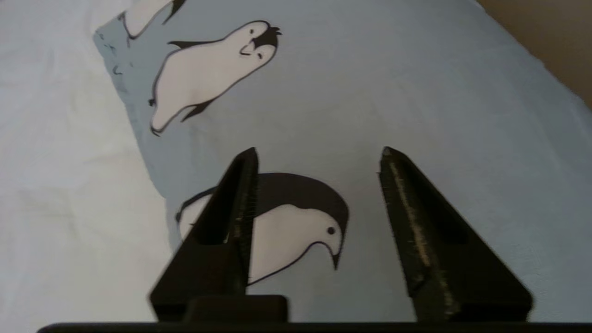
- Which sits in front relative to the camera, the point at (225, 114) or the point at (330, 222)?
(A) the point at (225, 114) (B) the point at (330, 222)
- B
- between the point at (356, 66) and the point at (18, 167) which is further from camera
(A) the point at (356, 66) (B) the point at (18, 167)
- B
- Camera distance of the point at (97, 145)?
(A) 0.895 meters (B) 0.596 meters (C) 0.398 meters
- C
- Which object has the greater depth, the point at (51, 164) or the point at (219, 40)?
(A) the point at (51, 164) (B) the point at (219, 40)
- A
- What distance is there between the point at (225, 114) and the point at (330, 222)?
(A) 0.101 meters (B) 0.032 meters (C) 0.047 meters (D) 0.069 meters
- A
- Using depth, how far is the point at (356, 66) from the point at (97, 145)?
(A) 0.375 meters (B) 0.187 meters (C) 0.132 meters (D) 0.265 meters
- A
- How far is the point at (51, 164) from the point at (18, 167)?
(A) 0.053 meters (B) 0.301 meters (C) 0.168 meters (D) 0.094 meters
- A
